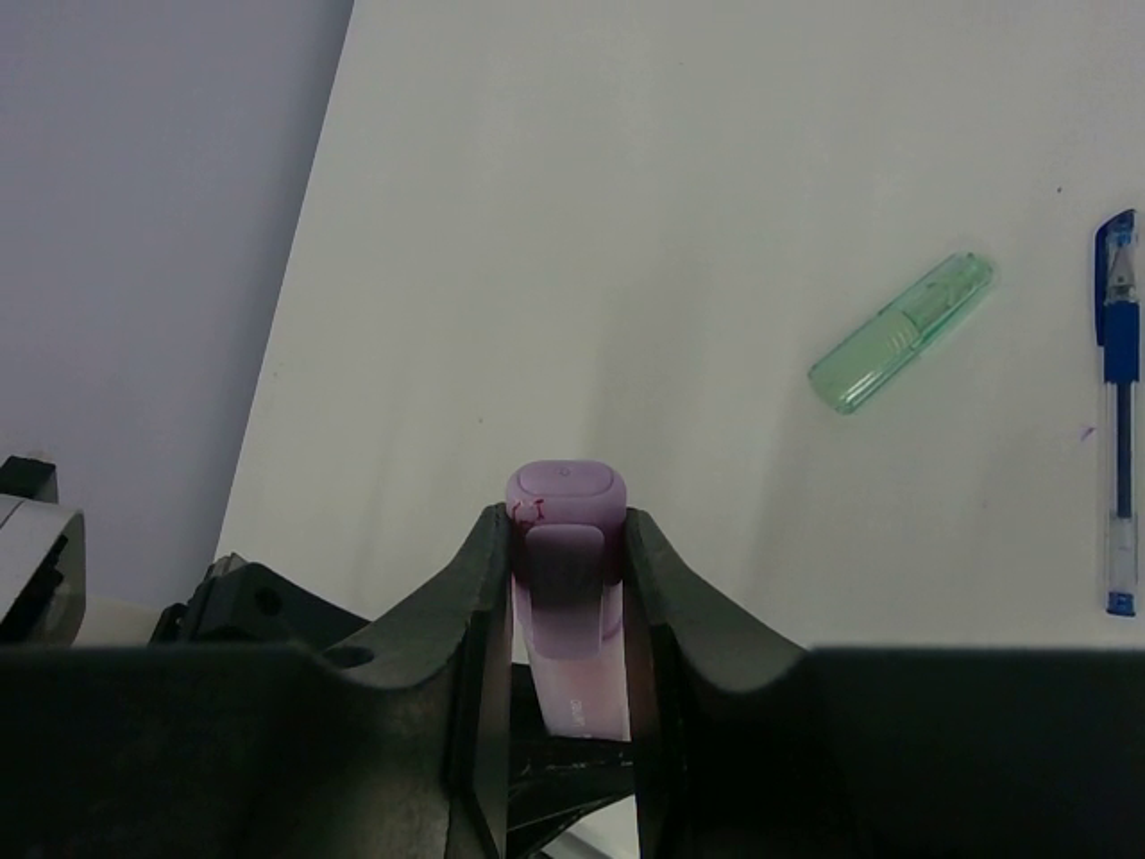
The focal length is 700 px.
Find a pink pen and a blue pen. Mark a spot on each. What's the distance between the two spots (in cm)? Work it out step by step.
Pink pen: at (566, 505), depth ≈ 13.4 cm
Blue pen: at (1115, 281), depth ≈ 25.8 cm
Offset across the image ≈ 21.4 cm
Depth offset = 25.8 − 13.4 = 12.4 cm
Total distance = √(offset across the image² + depth offset²) = √(21.4² + 12.4²) = 24.7 cm
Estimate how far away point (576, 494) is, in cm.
13.5
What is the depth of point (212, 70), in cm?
60.7
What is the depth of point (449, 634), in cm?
8.3
